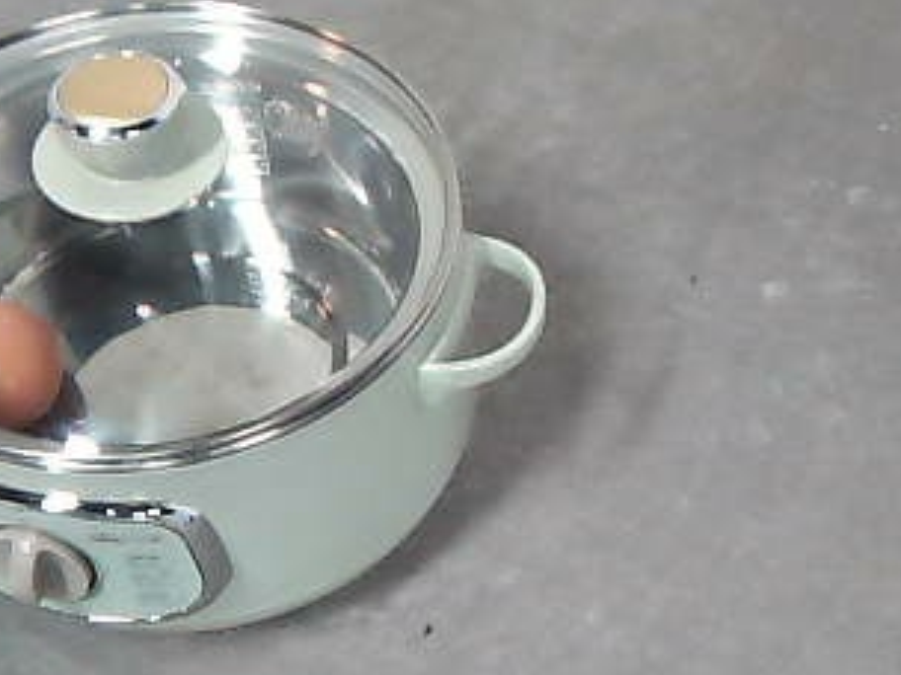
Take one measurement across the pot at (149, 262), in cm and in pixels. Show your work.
Physical size ≈ 25.1 cm
Edge pixels: (61, 19), (318, 595)
Size in the image = √((318 − 61)² + (595 − 19)²) = 631 px
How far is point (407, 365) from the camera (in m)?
0.478
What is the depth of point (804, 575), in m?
0.573
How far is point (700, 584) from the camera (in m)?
0.570
